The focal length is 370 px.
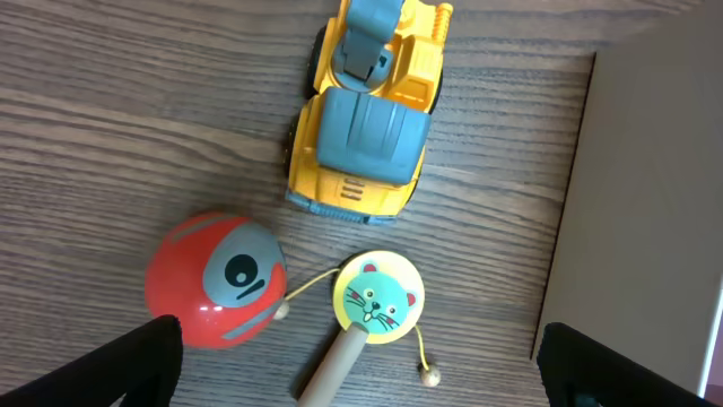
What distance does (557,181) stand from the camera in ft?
0.72

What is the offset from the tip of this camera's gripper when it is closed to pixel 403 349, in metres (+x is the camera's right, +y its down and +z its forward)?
(0.024, 0.050, 0.117)

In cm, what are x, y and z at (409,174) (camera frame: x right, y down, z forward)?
(1.7, -1.1, 13.9)

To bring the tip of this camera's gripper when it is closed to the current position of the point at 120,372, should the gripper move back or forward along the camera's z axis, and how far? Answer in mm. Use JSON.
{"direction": "back", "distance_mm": 24}

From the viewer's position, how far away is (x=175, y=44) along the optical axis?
7.33 inches

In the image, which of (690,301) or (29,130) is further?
(29,130)

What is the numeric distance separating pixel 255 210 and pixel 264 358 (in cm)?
8.1

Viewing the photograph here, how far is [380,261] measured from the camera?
198 mm

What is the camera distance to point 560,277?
0.21 meters

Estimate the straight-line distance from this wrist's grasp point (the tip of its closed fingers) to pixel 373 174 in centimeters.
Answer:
6.2

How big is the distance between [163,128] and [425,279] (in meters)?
0.16

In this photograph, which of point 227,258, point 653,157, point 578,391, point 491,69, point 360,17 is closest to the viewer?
point 578,391

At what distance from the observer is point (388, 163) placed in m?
0.14

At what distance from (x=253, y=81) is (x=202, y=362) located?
15.2 cm

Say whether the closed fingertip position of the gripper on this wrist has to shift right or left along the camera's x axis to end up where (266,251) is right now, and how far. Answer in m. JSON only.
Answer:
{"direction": "left", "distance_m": 0.040}

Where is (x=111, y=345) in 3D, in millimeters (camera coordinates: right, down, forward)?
(-51, 29, 74)

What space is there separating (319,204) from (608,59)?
0.19m

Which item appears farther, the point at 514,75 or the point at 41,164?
the point at 514,75

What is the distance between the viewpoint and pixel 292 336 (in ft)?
0.66

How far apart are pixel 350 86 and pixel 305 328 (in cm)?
13.1

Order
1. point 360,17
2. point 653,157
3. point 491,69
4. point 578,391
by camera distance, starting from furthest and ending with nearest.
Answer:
point 491,69 > point 653,157 > point 360,17 > point 578,391

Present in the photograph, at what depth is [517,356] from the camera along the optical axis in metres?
0.22

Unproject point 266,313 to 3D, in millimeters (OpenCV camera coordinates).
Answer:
(-41, 46, 154)

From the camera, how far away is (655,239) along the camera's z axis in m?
0.16

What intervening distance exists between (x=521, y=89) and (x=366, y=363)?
0.18 metres

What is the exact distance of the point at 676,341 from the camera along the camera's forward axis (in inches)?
5.56

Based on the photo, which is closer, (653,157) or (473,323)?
(653,157)
